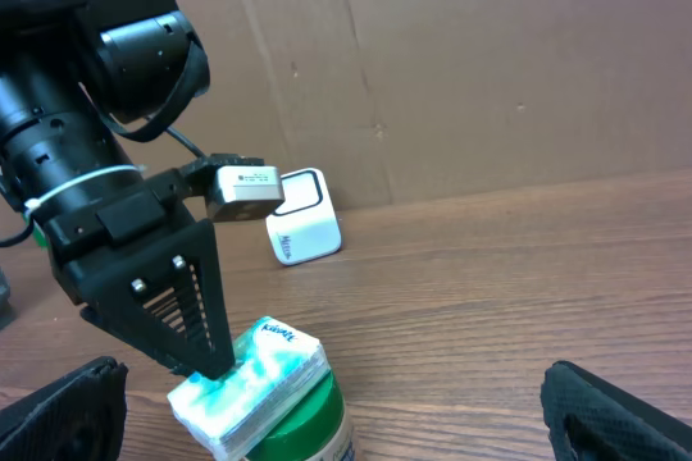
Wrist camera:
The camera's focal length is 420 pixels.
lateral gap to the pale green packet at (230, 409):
left: 57 millimetres
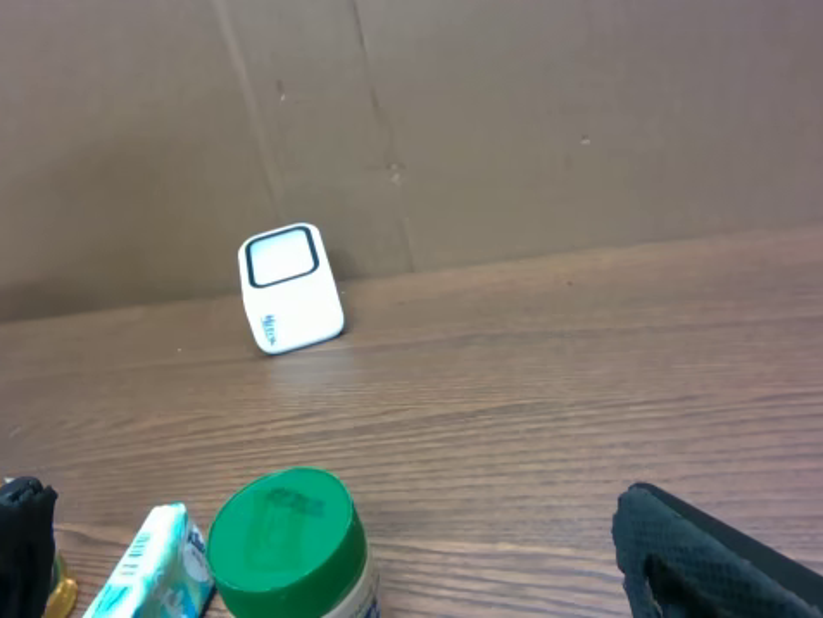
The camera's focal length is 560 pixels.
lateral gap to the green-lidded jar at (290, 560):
left: 23 millimetres
